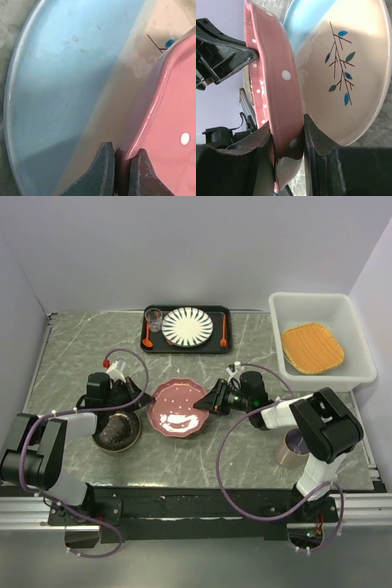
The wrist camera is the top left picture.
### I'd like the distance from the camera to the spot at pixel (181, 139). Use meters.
0.168 meters.

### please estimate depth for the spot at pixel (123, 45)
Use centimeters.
22.1 centimeters.

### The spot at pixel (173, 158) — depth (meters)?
0.166 meters.

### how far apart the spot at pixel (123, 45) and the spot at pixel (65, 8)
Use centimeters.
4.7 centimeters.

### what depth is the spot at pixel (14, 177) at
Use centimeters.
17.5 centimeters.

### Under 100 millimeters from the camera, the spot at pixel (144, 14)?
Nope.

